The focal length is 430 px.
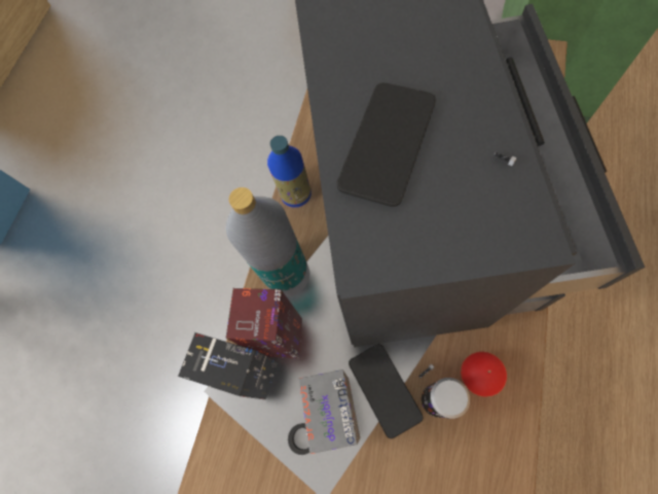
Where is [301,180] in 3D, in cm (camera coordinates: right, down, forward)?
(-5.0, -12.2, 79.1)

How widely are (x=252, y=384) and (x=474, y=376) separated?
0.340 metres

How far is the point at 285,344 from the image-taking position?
0.637 meters

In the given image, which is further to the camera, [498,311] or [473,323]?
[473,323]

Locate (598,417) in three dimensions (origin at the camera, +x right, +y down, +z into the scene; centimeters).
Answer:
(51.6, 32.5, 82.2)

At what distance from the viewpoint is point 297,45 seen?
6.257 ft

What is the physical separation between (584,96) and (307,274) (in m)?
1.360

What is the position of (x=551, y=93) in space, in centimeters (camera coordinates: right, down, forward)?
(34.7, -24.0, 67.0)

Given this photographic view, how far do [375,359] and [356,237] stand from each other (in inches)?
13.67

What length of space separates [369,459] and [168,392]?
947 mm

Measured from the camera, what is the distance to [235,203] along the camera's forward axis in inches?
20.74

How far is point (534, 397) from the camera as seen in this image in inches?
27.62

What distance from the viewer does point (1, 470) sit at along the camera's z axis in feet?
4.514

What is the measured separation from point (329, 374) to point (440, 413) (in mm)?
160

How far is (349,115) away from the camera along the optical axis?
1.703 feet

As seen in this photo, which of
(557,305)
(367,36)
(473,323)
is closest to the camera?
(367,36)

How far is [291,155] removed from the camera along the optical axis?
2.416 ft

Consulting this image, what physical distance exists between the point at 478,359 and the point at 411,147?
0.374 m

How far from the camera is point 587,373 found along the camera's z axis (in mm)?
901

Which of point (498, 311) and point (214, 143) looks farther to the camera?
point (214, 143)

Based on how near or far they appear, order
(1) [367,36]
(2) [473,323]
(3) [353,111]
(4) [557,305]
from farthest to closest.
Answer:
(4) [557,305] > (2) [473,323] > (1) [367,36] > (3) [353,111]

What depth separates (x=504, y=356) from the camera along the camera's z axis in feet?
2.390
